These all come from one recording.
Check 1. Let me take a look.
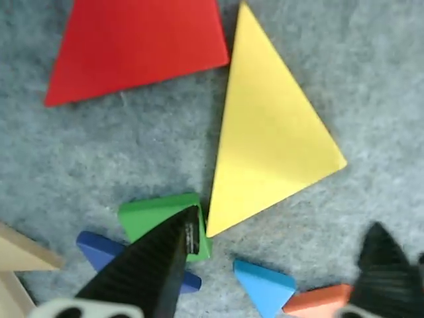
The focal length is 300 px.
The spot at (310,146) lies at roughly 0.112 m from the camera.
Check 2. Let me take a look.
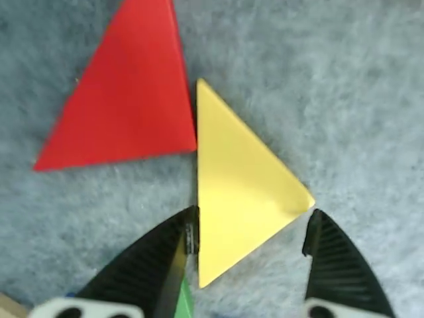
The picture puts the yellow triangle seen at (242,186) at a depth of 0.127 m.
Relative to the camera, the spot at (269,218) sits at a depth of 0.132 m.
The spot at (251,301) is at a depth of 0.159 m.
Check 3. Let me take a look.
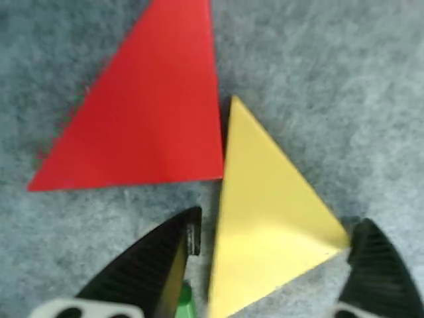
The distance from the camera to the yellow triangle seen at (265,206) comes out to 0.108 m.
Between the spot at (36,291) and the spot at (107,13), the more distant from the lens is the spot at (36,291).
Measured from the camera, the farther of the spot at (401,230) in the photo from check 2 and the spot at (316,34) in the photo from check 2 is the spot at (401,230) in the photo from check 2.
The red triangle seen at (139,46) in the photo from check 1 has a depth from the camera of 0.097 m.
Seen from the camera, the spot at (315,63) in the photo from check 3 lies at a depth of 0.096 m.
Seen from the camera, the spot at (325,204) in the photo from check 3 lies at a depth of 0.114 m.
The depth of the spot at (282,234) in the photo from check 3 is 0.111 m.
